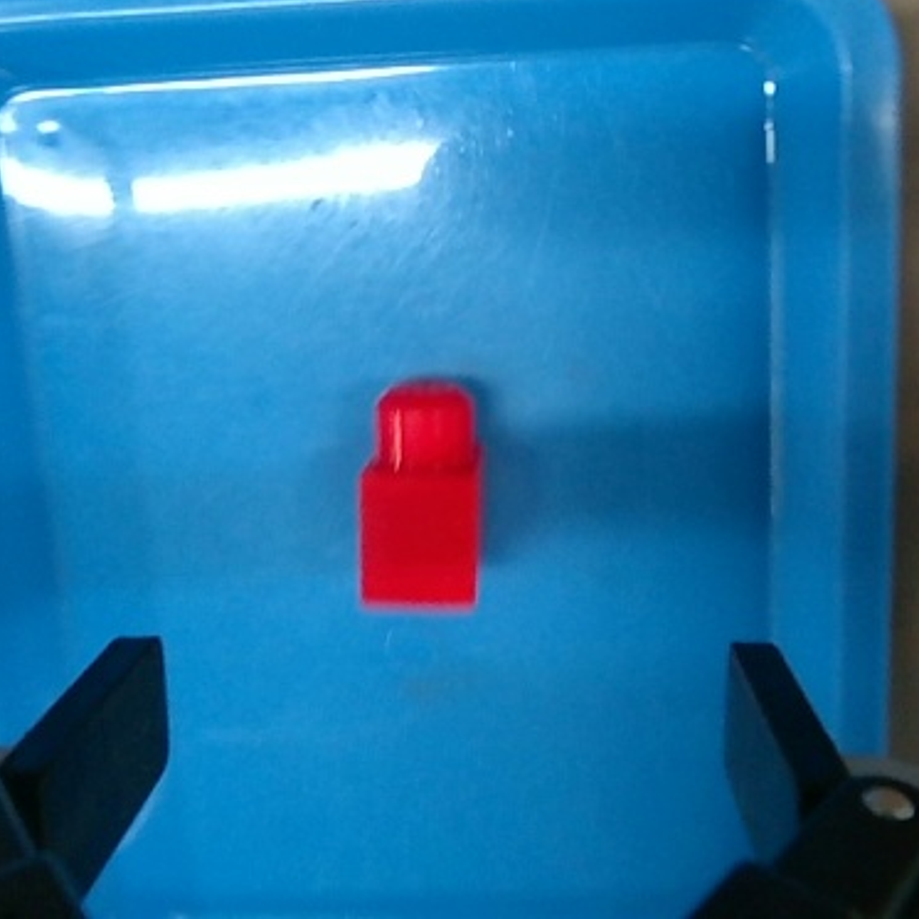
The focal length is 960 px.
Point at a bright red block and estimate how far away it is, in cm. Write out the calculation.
Location: (422, 501)
Edges: (420, 383), (420, 609)
Span in pixels = 609 - 383 = 226 px
True span: about 6.0 cm
Depth = focal length * true span / span in pixels = 960 * 6.0 / 226 = 25.5 cm
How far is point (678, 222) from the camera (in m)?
0.27
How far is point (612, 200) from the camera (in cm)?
26.5
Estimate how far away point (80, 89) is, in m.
0.26
